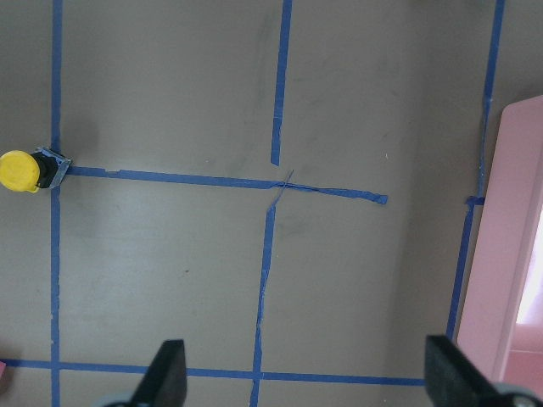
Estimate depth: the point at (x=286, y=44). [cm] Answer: 42.5
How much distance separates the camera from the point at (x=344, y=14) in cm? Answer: 42.3
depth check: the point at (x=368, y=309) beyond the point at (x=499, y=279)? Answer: Yes
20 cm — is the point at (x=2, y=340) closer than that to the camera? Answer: No
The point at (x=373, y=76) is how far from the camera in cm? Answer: 43.5
